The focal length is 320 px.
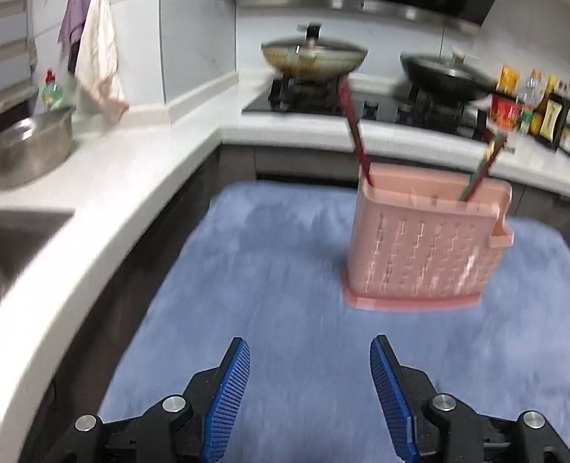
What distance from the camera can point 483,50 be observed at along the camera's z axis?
2.982 feet

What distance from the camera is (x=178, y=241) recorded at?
0.580 m

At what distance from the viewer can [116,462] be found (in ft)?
0.196

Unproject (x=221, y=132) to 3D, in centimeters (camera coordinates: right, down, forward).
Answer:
(-15.0, -23.3, 70.0)

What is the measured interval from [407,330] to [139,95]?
762 mm

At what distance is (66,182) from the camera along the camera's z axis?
0.494 metres

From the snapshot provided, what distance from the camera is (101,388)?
332 millimetres

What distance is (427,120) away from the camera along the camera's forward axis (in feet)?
2.590

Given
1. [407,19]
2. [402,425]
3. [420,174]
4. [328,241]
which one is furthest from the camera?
[407,19]

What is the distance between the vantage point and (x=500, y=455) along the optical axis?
0.171 ft

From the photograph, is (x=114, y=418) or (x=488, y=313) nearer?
(x=114, y=418)

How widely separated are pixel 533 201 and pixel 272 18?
1.085 metres

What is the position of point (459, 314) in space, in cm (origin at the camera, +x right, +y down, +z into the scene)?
(21.4, 9.8, 33.4)

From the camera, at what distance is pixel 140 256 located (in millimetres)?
444

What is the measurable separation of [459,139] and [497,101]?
452 millimetres

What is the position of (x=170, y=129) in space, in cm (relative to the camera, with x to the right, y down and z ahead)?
(-27.2, -24.4, 68.5)

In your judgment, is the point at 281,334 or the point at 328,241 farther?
the point at 328,241

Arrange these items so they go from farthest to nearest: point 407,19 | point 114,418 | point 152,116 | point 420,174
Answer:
point 407,19, point 152,116, point 420,174, point 114,418

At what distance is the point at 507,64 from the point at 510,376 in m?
1.259

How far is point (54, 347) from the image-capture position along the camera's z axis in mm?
244

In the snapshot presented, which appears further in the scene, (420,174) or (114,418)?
(420,174)

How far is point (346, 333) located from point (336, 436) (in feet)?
0.382

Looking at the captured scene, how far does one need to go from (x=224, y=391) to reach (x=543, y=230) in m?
0.676
